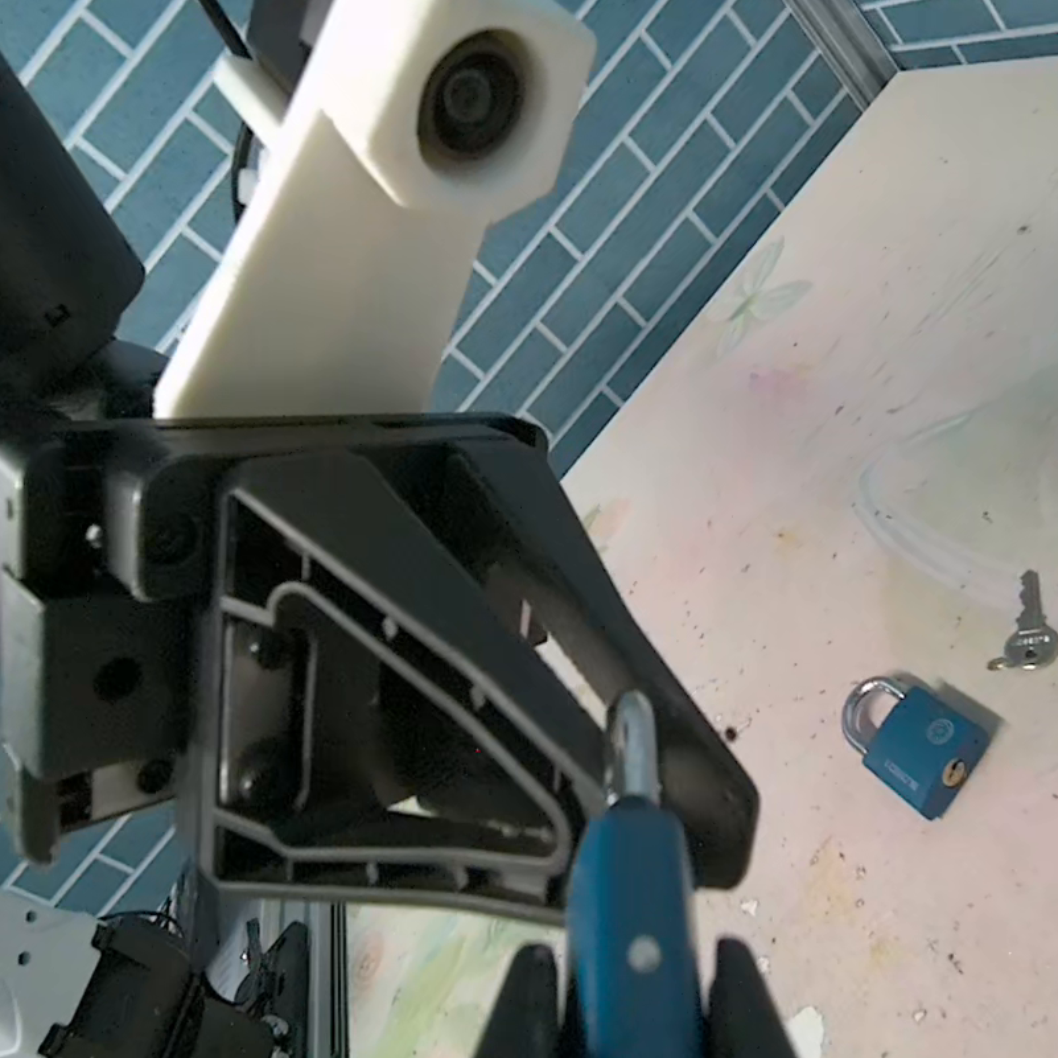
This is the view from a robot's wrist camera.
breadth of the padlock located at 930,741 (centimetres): 4
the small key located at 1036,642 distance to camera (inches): 14
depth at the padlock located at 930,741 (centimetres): 34
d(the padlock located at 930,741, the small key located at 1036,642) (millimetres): 55
